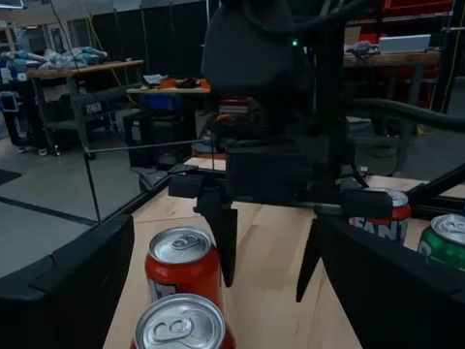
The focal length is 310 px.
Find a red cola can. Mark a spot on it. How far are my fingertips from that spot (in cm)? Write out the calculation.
Where the fingertips would meet: at (229, 232), depth: about 11.0 cm
Red cola can: at (182, 324), depth: about 19.0 cm
Ahead = object depth - fingertip depth = 19.0 - 11.0 = 8.0 cm
Right of the fingertips: about -2.1 cm
Down from the fingertips: about 7.0 cm
Total distance = sqrt(ahead^2 + right^2 + down^2) = sqrt(8.0^2 + (-2.1)^2 + 7.0^2) = 10.8 cm
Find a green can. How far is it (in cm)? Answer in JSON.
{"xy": [457, 241], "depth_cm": 31.0}
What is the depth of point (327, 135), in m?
0.24
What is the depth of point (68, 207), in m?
2.57
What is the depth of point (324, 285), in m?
0.44
